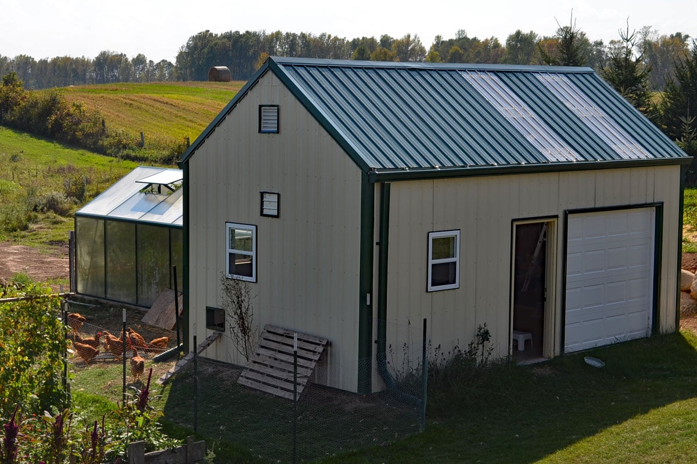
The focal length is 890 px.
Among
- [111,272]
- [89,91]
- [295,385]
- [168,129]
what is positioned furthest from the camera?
[89,91]

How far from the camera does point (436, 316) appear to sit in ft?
48.2

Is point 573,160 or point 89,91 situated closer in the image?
point 573,160

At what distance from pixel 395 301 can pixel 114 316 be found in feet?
28.2

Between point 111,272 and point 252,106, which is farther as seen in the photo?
point 111,272

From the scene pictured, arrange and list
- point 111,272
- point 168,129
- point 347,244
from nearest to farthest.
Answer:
point 347,244
point 111,272
point 168,129

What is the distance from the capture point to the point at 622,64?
3841cm

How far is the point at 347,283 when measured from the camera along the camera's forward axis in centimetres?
1416

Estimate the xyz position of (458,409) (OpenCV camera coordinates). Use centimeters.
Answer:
(164, 265, 1331)

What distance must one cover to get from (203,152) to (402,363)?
17.7ft

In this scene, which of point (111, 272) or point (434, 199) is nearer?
point (434, 199)

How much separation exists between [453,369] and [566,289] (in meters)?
3.56

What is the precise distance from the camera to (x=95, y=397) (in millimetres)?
14023

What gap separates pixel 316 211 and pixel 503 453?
16.5 feet

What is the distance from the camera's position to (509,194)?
606 inches

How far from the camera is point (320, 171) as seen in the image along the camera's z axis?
47.5ft

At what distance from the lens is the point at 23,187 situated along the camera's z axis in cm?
3859

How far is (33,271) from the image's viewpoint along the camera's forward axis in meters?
25.2

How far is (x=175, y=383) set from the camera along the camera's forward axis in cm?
1497

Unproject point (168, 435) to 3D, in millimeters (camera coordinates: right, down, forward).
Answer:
(-2478, 2814, 12305)

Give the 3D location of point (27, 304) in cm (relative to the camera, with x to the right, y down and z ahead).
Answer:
(-392, 88, 1089)

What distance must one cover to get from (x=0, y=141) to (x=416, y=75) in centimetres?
3767

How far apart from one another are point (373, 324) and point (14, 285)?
5.34 m
